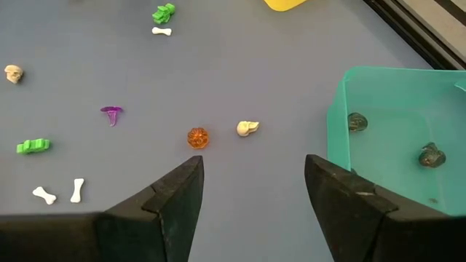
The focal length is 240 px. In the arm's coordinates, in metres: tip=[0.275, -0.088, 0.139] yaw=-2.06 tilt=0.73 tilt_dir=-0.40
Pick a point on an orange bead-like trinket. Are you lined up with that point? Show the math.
Orange bead-like trinket: pixel (198, 135)
Spot straight below the gripper: (252, 198)
Error right in the picture ≈ -0.058 m
Error up in the picture ≈ 0.066 m
Picture right, in the arm's axes = (cos(yaw), sin(yaw)) = (cos(-2.06), sin(-2.06)) = (-0.470, -0.883)
Picture up, in the arm's axes = (-sin(yaw), cos(yaw)) = (0.883, -0.470)
Move = error right × picture right + error up × picture up = -0.058 × (-0.470, -0.883) + 0.066 × (0.883, -0.470) = (0.086, 0.020) m
Target = tip + move = (0.275, -0.088) + (0.086, 0.020) = (0.361, -0.068) m
Length of the move = √(0.086² + 0.020²) = 0.088 m
Lined up (within 0.02 m)? 0.088 ≥ 0.02, so no
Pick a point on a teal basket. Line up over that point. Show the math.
Teal basket: pixel (410, 101)
Spot straight below the gripper: (252, 198)
Error right in the picture ≈ 0.171 m
Error up in the picture ≈ 0.098 m
Picture right, in the arm's axes = (cos(yaw), sin(yaw)) = (cos(-2.06), sin(-2.06)) = (-0.470, -0.883)
Picture up, in the arm's axes = (-sin(yaw), cos(yaw)) = (0.883, -0.470)
Move = error right × picture right + error up × picture up = 0.171 × (-0.470, -0.883) + 0.098 × (0.883, -0.470) = (0.006, -0.197) m
Target = tip + move = (0.275, -0.088) + (0.006, -0.197) = (0.281, -0.285) m
Length of the move = √(0.006² + (-0.197)²) = 0.197 m
Lined up before the move (within 0.02 m)? 0.197 ≥ 0.02, so no
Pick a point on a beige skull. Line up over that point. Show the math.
Beige skull: pixel (13, 71)
Spot straight below the gripper: (252, 198)
Error right in the picture ≈ -0.294 m
Error up in the picture ≈ 0.150 m
Picture right, in the arm's axes = (cos(yaw), sin(yaw)) = (cos(-2.06), sin(-2.06)) = (-0.470, -0.883)
Picture up, in the arm's axes = (-sin(yaw), cos(yaw)) = (0.883, -0.470)
Move = error right × picture right + error up × picture up = -0.294 × (-0.470, -0.883) + 0.150 × (0.883, -0.470) = (0.271, 0.189) m
Target = tip + move = (0.275, -0.088) + (0.271, 0.189) = (0.546, 0.101) m
Length of the move = √(0.271² + 0.189²) = 0.330 m
Lined up before the move (within 0.02 m)? 0.330 ≥ 0.02, so no
